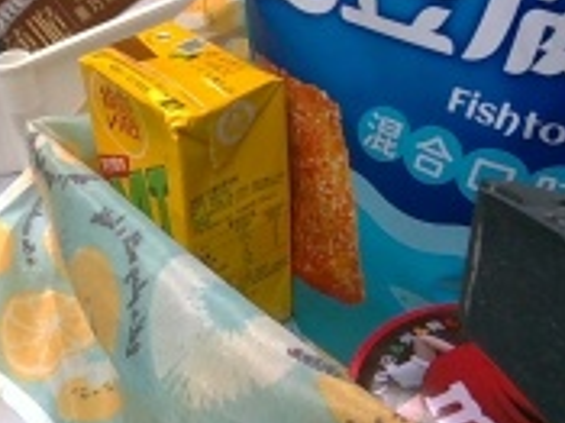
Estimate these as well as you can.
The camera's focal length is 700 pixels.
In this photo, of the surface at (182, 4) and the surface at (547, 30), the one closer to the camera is the surface at (547, 30).
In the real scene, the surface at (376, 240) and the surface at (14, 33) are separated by 24.5 centimeters, point to point.
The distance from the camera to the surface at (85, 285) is 19.1 centimeters.
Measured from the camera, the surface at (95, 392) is 21.8 centimeters away.
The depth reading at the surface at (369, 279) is 22.5 centimeters.
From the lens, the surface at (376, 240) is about 21.5 centimeters away.
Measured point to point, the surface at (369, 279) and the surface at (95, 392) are 9.2 centimeters apart.
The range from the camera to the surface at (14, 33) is 35.7 centimeters.
